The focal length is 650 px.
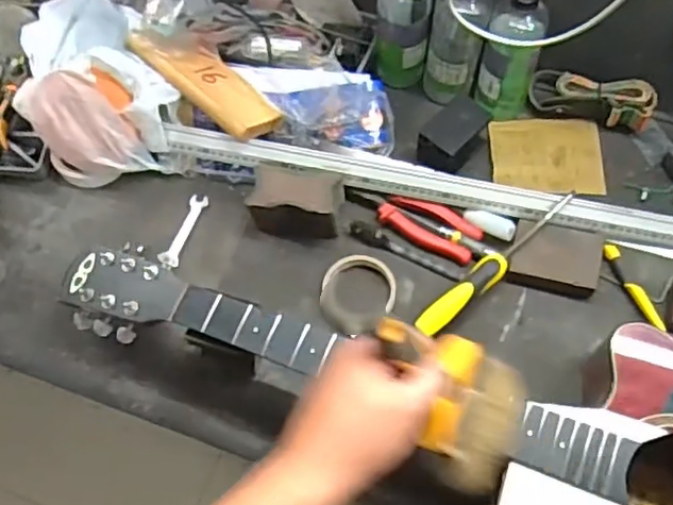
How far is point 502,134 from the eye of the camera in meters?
0.860

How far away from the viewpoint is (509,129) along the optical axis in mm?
863

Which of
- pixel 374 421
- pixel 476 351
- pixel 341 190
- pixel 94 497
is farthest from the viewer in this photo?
pixel 94 497

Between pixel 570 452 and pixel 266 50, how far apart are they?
0.606m

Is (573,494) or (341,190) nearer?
(573,494)

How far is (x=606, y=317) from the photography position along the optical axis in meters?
0.739

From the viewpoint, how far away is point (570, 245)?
0.759m

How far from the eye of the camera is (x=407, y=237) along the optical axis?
79.0cm

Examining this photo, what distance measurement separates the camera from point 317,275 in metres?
0.801

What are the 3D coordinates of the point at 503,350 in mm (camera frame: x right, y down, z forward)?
(192, 113, 741)

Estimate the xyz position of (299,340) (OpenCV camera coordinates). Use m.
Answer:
(-0.037, 0.088, 0.647)

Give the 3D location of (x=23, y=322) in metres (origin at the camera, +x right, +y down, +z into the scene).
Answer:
(-0.360, 0.082, 0.768)

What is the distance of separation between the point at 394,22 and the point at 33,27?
1.558 feet

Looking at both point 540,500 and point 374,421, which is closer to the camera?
point 374,421

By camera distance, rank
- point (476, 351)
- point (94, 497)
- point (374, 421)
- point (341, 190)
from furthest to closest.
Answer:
point (94, 497) → point (341, 190) → point (476, 351) → point (374, 421)

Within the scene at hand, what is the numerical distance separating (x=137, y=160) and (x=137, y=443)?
2.904ft

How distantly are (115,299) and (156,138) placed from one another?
8.29 inches

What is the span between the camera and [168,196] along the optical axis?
85.2cm

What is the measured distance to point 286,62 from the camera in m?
0.868

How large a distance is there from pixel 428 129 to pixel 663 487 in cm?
48.0

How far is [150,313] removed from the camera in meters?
0.698

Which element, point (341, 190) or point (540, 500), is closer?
point (540, 500)

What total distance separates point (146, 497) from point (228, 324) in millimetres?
981
